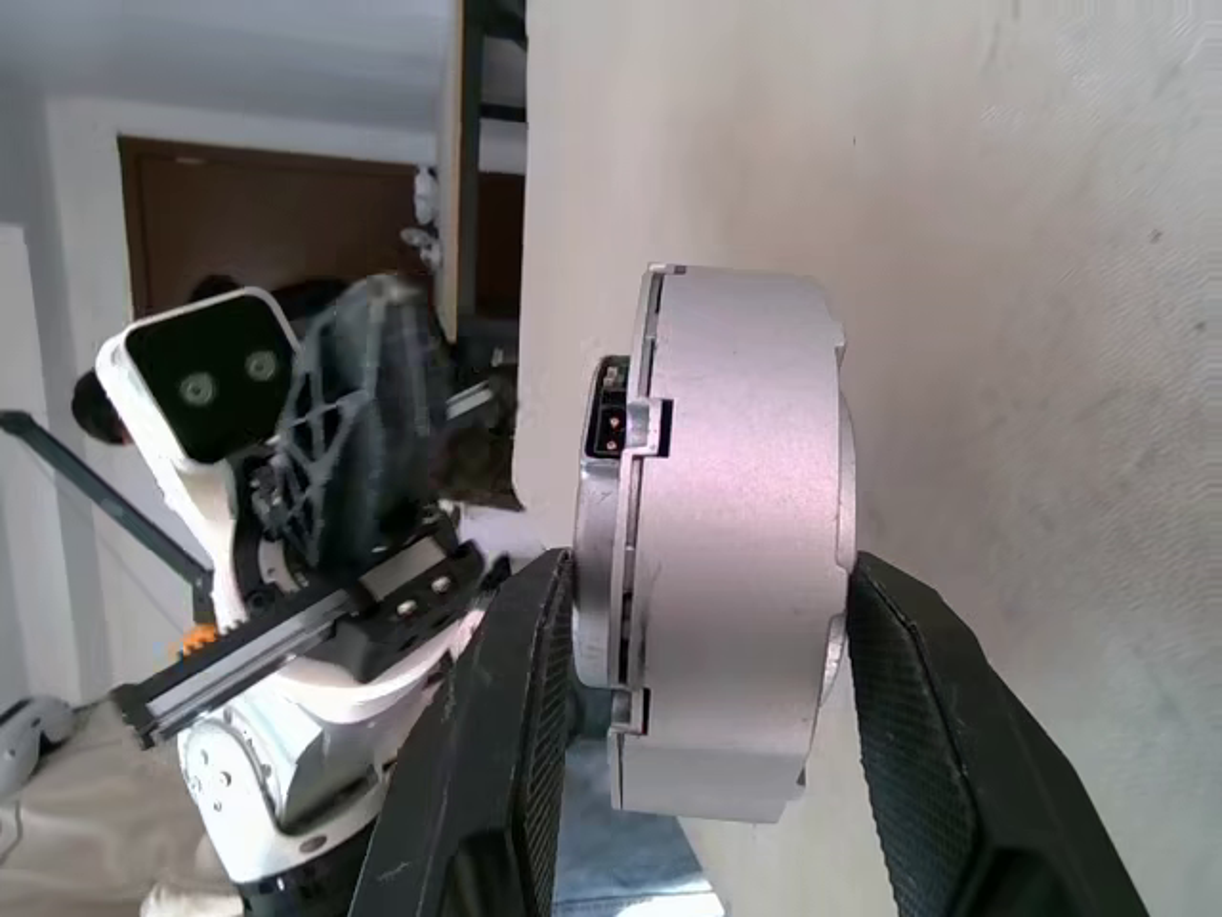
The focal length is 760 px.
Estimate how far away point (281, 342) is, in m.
0.194
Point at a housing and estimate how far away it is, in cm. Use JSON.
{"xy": [736, 537], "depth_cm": 8.5}
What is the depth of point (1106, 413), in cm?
11.9
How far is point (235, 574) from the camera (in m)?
0.153
